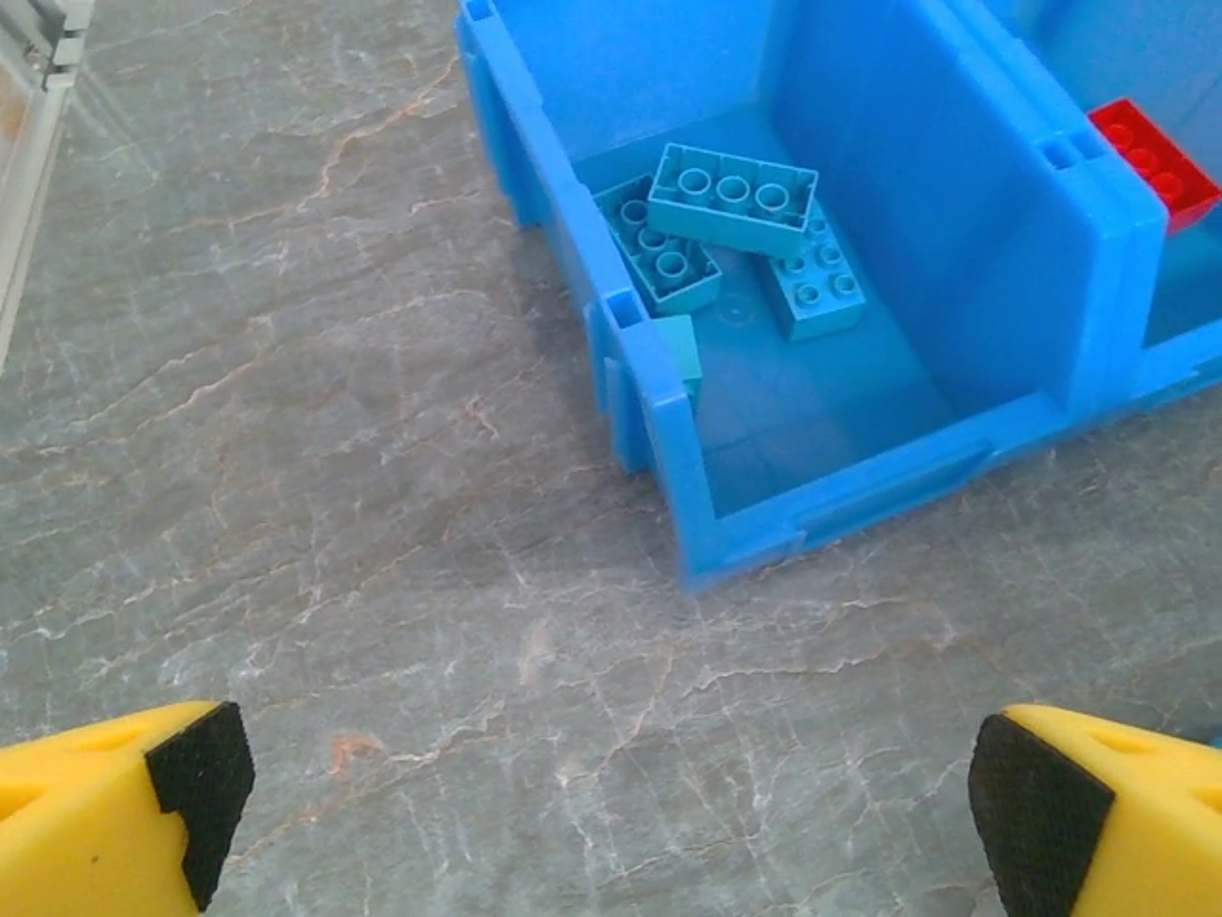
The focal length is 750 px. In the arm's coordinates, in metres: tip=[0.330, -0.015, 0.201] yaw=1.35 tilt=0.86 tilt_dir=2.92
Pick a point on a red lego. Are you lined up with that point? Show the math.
Red lego: at (1158, 165)
Where the gripper would land if lowered straight down: (618, 769)
Error right in the picture ≈ 0.242 m
Error up in the picture ≈ 0.245 m
Picture right, in the arm's axes = (cos(yaw), sin(yaw)) = (cos(1.35), sin(1.35)) = (0.219, 0.976)
Picture up, in the arm's axes = (-sin(yaw), cos(yaw)) = (-0.976, 0.219)
Move = error right × picture right + error up × picture up = 0.242 × (0.219, 0.976) + 0.245 × (-0.976, 0.219) = (-0.186, 0.290) m
New position = tip + move = (0.330, -0.015) + (-0.186, 0.290) = (0.144, 0.275) m
Length of the move = √((-0.186)² + 0.290²) = 0.345 m
Lined up (within 0.02 m)? 0.345 ≥ 0.02, so no
